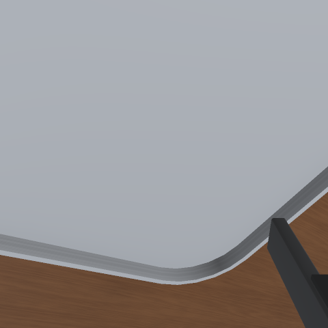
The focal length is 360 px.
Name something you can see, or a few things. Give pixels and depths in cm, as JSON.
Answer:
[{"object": "tray", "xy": [128, 121], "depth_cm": 15.9}]

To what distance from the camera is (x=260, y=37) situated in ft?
0.482

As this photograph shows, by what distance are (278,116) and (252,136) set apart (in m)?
0.015

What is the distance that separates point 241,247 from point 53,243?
122 millimetres

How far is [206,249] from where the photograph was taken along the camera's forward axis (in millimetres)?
242

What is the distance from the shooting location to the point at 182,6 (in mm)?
131

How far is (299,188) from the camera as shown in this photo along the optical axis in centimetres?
22.0

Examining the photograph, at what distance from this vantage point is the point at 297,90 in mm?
170

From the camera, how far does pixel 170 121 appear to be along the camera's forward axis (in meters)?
0.164

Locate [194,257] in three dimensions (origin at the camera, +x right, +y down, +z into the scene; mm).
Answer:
(20, 63, 245)

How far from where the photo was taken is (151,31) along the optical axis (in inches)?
5.30

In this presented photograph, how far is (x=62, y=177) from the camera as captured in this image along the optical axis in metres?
0.171

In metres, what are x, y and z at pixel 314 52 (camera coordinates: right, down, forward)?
(0.064, -0.048, 0.158)
